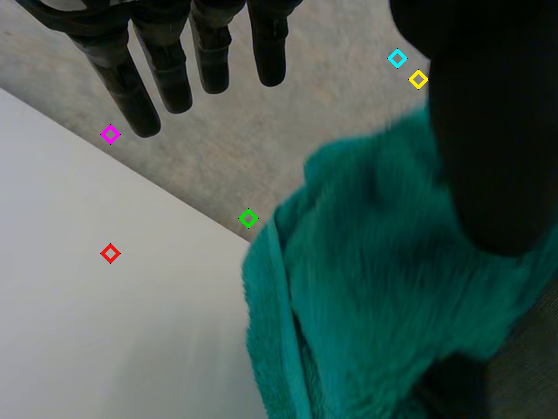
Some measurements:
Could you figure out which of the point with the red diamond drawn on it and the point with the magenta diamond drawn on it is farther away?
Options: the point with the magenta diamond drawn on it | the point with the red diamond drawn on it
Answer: the point with the magenta diamond drawn on it
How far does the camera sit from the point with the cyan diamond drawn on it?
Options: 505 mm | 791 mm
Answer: 505 mm
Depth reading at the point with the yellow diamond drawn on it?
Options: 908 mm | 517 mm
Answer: 517 mm
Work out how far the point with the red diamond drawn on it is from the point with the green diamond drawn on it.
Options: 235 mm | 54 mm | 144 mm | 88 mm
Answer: 235 mm
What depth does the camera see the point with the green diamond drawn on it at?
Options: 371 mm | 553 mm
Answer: 553 mm
